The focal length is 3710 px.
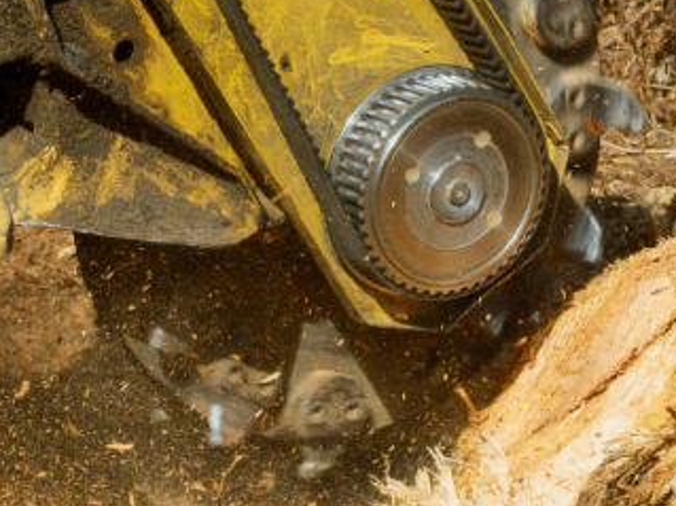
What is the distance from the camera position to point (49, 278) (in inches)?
403

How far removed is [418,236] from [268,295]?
0.86 metres

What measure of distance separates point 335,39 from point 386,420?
1.31 m

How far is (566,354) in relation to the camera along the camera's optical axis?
28.1 ft

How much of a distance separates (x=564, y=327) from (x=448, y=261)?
0.95m

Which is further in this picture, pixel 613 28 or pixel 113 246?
pixel 613 28

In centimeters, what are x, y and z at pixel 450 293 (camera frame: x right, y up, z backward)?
(24, -8, -782)

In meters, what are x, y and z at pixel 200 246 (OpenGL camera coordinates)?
(-0.28, 0.01, -7.66)

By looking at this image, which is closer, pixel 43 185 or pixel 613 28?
pixel 43 185

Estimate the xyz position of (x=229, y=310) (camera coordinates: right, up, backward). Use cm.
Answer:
(-25, -13, -846)

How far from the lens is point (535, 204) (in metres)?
7.96

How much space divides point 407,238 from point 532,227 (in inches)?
19.6

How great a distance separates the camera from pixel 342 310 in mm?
8341

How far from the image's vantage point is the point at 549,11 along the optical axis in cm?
819

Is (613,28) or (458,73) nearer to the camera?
(458,73)

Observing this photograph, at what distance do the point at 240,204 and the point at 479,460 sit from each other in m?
1.16

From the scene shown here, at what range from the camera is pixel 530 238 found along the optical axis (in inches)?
316

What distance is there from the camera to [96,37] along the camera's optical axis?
7.34 m

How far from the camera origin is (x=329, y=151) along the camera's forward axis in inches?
295

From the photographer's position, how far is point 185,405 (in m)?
8.62

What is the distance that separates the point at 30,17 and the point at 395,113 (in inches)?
30.5
